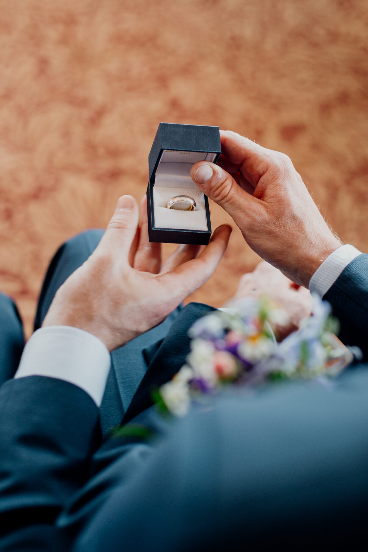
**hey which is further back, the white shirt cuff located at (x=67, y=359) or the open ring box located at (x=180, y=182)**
The open ring box lies farther out.

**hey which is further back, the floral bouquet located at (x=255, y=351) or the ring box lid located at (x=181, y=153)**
The ring box lid lies farther out.

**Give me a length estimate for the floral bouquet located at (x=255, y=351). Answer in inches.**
It measures roughly 4.3 inches.

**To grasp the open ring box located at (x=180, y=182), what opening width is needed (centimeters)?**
I'd estimate 4.8 centimeters.

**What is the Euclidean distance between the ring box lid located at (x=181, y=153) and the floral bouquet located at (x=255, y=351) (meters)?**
Estimated: 0.200 meters.

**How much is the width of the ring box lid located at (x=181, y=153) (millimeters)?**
It's about 58 millimeters across.

